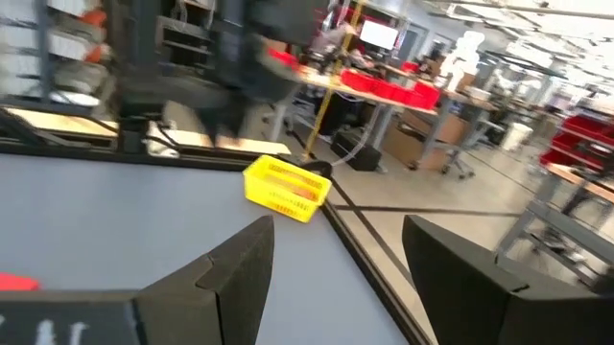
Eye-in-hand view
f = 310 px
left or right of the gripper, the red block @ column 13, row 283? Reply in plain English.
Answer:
To line up with the red block @ column 13, row 283, the gripper must shift left.
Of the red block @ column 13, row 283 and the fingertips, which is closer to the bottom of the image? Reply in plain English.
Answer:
The red block @ column 13, row 283 is closer to the bottom edge than the fingertips.
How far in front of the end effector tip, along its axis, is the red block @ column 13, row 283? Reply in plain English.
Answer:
Counting only the direction the gripper points, the red block @ column 13, row 283 is ahead of the jaw tips by 15cm.
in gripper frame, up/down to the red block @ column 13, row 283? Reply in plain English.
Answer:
In the gripper's frame, the red block @ column 13, row 283 sits relative to its pointing line, up or down, at 15cm down.
